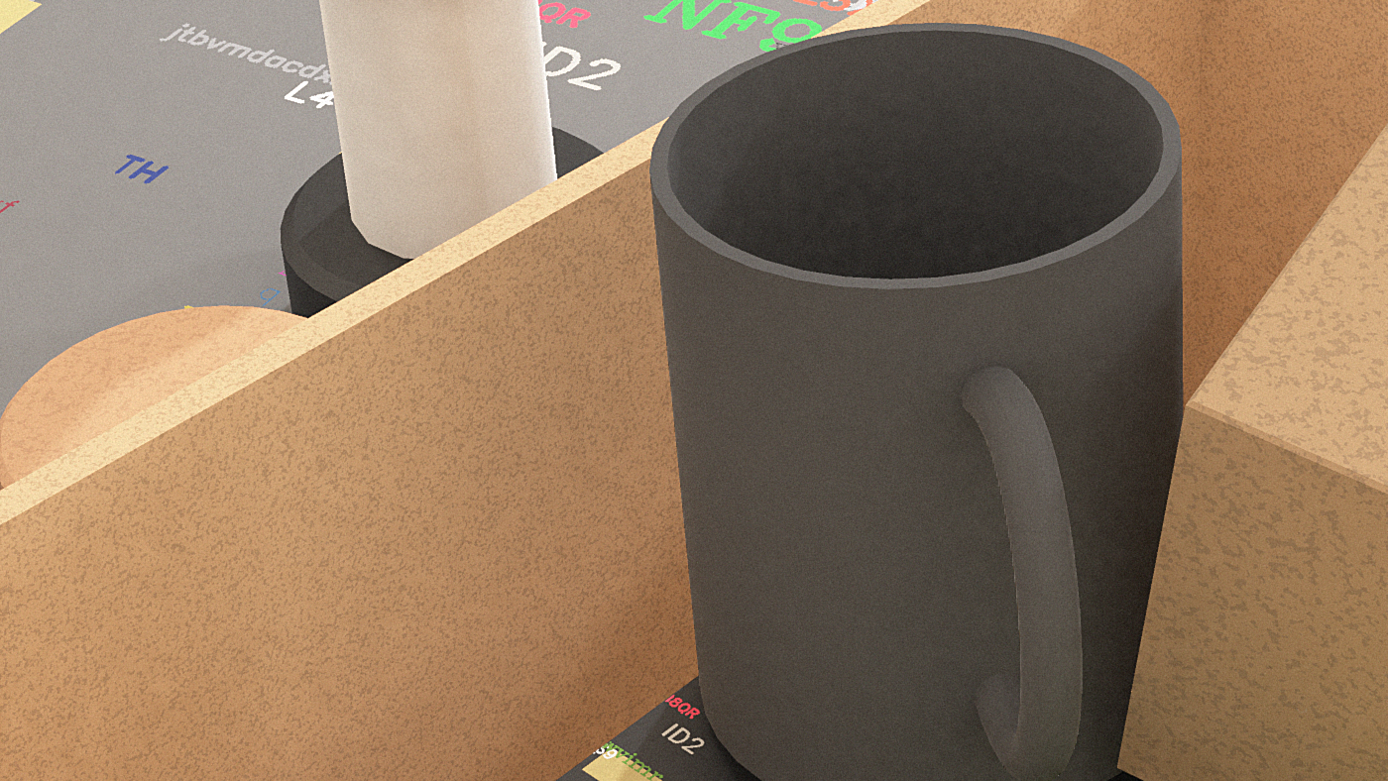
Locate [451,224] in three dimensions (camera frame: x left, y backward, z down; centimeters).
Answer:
(6.1, -92.3, -4.2)

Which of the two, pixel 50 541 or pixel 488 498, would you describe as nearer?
pixel 50 541

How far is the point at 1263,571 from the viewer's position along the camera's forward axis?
590 millimetres

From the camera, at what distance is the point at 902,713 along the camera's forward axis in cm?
63.6

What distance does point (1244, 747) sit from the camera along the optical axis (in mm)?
621

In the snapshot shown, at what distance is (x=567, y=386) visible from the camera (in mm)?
721

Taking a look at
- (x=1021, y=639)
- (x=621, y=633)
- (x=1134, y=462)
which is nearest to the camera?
(x=1021, y=639)

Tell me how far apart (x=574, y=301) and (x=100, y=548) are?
11.3 cm

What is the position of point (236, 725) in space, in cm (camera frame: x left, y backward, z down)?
(8.7, -69.3, 6.3)

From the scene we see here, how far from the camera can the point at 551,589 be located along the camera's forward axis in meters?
0.743

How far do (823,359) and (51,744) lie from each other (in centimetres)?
16.6

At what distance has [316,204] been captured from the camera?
95.4cm

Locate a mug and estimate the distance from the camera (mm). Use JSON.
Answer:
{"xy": [922, 397], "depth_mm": 599}

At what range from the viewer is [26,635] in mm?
645

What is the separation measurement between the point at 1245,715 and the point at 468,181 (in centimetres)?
35.3

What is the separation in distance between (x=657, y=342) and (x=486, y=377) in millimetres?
46

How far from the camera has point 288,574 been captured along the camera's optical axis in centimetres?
68.6

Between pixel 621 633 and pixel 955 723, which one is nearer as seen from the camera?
pixel 955 723
